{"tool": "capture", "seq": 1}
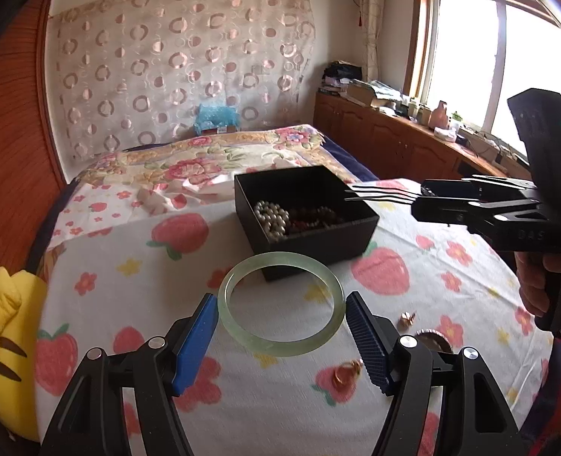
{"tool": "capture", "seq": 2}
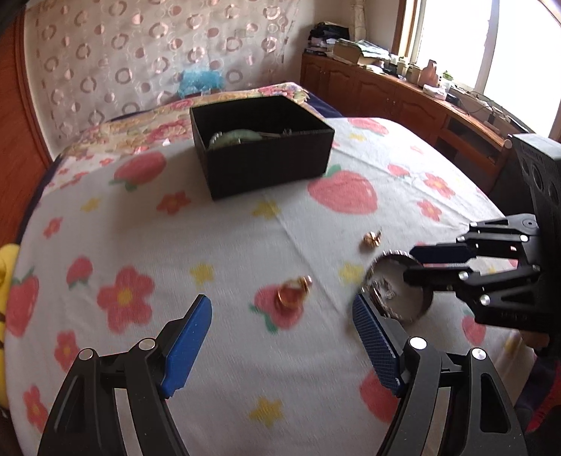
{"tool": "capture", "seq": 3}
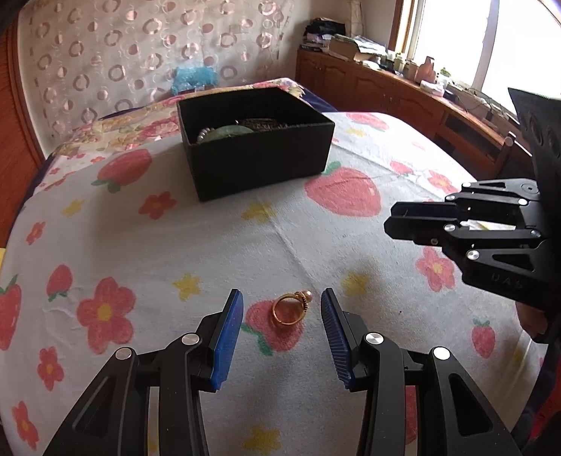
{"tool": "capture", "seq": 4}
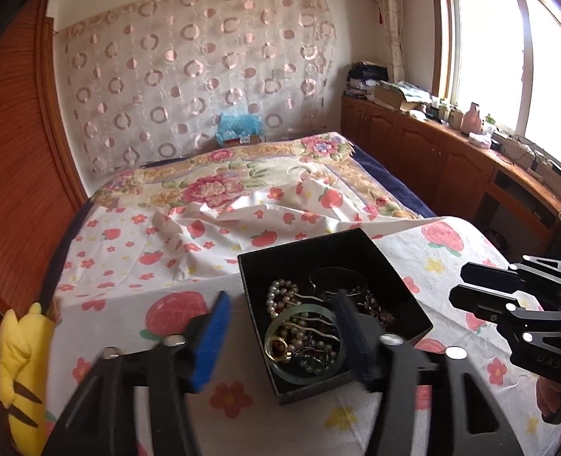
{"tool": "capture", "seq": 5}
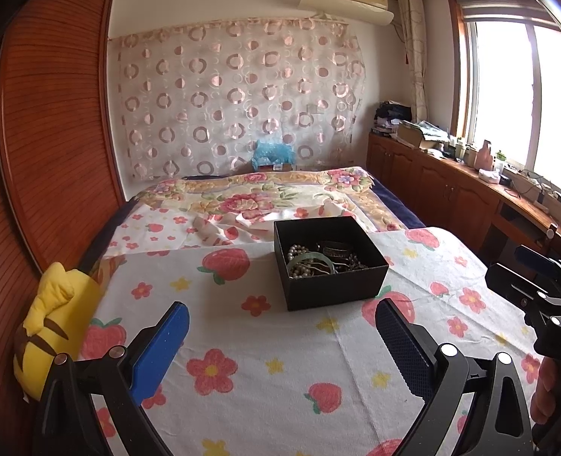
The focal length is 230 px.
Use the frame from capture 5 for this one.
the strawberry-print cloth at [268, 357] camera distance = 0.2 m
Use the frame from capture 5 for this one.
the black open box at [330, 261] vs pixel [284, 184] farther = pixel [284, 184]
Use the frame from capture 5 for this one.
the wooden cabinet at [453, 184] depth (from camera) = 1.2 m
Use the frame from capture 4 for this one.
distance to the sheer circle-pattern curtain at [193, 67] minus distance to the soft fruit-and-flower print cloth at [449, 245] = 1.1 m
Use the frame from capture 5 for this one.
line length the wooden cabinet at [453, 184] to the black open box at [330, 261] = 1.4 m
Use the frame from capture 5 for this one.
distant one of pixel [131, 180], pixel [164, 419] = pixel [131, 180]
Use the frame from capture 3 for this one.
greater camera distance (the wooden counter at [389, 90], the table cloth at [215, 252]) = the wooden counter
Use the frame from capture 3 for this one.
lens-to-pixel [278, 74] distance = 1.8 m
